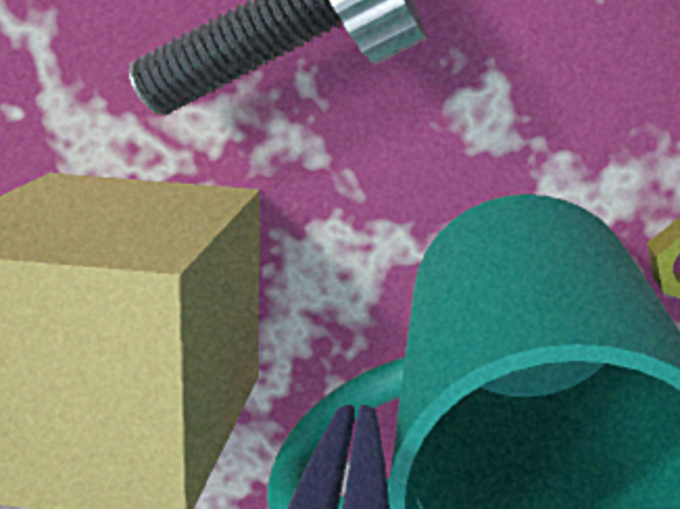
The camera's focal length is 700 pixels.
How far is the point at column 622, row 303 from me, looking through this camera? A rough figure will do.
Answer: About 0.13 m.
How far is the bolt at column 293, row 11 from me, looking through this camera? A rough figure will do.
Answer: About 0.16 m.
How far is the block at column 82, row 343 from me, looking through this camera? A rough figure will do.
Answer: About 0.16 m.
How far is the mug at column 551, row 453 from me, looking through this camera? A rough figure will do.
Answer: About 0.18 m.
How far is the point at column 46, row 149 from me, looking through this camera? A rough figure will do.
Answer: About 0.21 m.
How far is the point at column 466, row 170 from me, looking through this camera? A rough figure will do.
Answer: About 0.19 m.
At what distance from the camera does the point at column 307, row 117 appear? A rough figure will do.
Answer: About 0.19 m.
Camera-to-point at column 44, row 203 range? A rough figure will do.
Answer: About 0.18 m.
